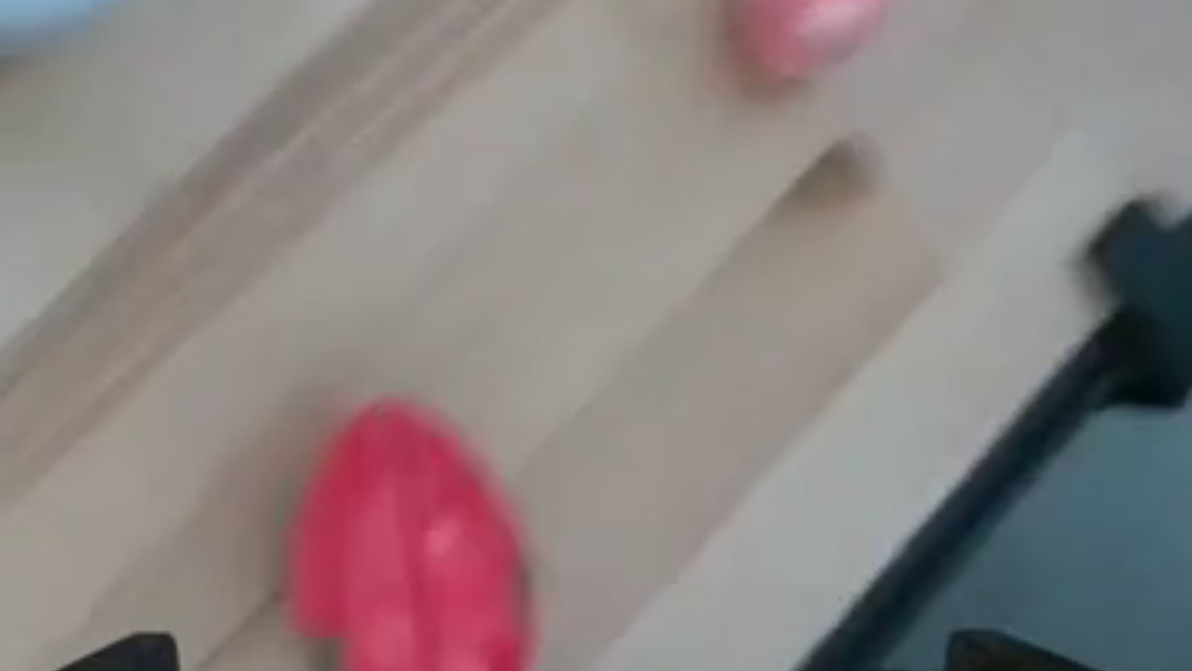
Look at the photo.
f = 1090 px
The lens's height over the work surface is 22.3 centimeters.
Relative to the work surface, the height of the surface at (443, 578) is 4.3 centimeters.
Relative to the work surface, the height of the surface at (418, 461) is 3.4 centimeters.
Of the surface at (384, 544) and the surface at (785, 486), the surface at (785, 486) is lower.
